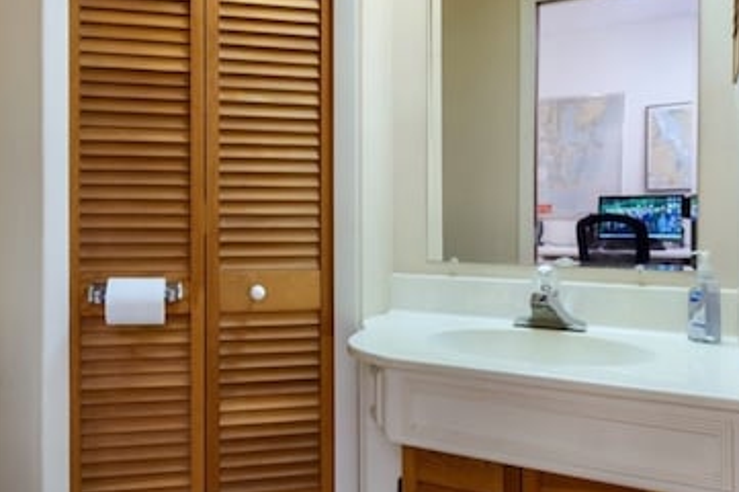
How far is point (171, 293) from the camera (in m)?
1.465
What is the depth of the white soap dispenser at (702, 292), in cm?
139.8
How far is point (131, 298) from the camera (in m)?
1.426
